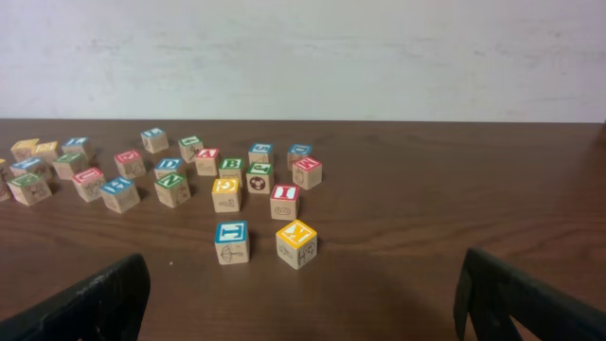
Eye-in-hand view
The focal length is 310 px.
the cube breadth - 3.4 centimeters.
